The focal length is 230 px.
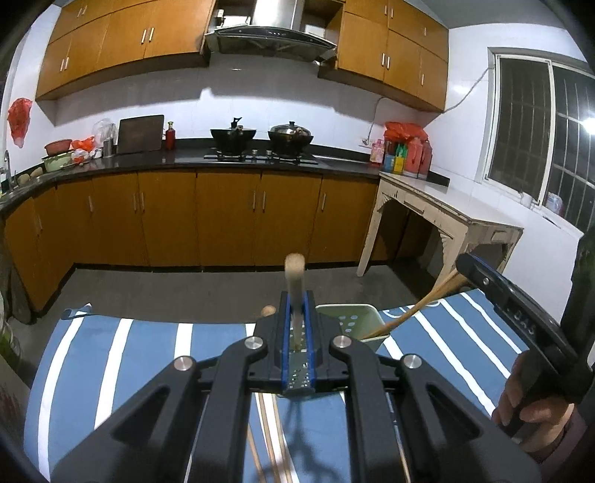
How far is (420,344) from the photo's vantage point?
16.19 inches

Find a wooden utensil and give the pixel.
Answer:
(295, 275)

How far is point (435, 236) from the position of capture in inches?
72.45

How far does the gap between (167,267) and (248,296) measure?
0.67m

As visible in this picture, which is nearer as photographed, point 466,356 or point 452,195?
point 466,356

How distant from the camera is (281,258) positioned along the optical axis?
1.61 m

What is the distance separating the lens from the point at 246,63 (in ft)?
4.44

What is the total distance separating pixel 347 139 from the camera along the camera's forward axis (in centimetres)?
185.3

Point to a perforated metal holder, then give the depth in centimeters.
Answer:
[298, 375], 26.2 centimeters

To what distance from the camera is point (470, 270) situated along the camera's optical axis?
6.10 inches

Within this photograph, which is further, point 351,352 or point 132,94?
point 132,94

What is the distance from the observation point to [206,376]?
0.06 meters

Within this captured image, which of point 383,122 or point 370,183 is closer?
point 370,183

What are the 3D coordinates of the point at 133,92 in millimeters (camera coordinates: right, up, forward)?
(-1331, 1220, 1190)

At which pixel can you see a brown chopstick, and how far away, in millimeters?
(417,308), 232 millimeters

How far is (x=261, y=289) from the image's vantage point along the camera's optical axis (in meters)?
1.46

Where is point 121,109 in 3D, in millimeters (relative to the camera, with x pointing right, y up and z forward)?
(-1447, 1098, 1217)

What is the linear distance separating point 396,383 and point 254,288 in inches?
57.42

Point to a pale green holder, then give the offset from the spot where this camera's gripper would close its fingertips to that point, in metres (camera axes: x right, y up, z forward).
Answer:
(353, 320), offset (0.081, -0.076, 0.174)

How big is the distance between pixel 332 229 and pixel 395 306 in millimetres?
715

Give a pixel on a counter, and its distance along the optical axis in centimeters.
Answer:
(149,346), 31.5 centimeters

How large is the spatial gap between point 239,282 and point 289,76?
5.380 ft
